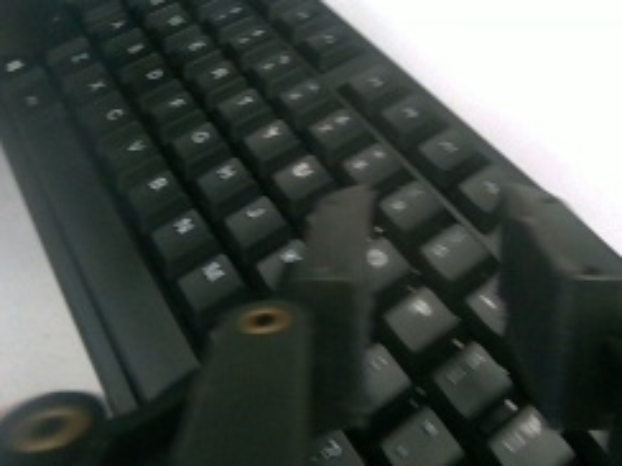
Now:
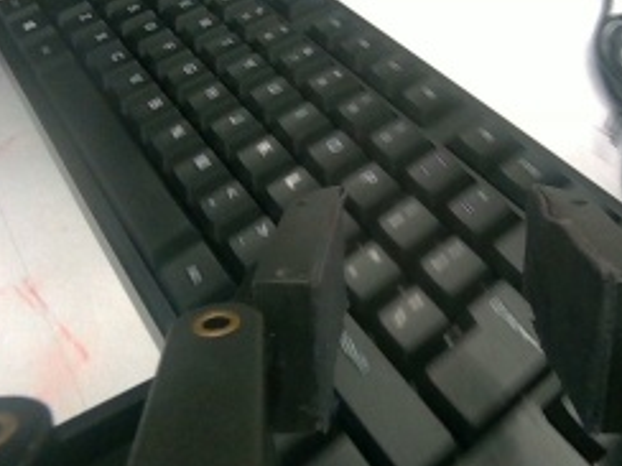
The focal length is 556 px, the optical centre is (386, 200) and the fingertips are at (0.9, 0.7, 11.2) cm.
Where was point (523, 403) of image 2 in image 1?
out of view
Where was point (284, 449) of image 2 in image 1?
out of view
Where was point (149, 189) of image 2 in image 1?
[144, 296]
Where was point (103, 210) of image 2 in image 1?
[86, 313]
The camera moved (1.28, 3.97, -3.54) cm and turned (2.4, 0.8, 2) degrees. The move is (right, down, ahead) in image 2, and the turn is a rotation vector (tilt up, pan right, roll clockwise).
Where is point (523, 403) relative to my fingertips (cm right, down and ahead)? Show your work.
Same point in image 1: out of view, so can't triangulate
Depth by eye ≈ 13.3 cm
Right of the camera = (x - centre x) × depth / focal length = (523 - 386) × 13.3 / 556 = 3.3 cm
Down from the camera = (y - centre y) × depth / focal length = (403 - 200) × 13.3 / 556 = 4.9 cm
From the fingertips = (right, down, depth) - fingertips = (3.3, 4.9, 13.3) - (0.9, 0.7, 11.2) = (2.4, 4.2, 2.1) cm
If I closed now, would that point be between the fingertips? no
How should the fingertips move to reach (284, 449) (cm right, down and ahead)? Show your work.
Same point in image 1: out of view, so can't triangulate
Depth by eye ≈ 12.7 cm
Right of the camera = (x - centre x) × depth / focal length = (284 - 386) × 12.7 / 556 = -2.3 cm
Down from the camera = (y - centre y) × depth / focal length = (449 - 200) × 12.7 / 556 = 5.7 cm
From the fingertips = (right, down, depth) - fingertips = (-2.3, 5.7, 12.7) - (0.9, 0.7, 11.2) = (-3.2, 5.0, 1.5) cm
If I closed now, would that point be between the fingertips? no
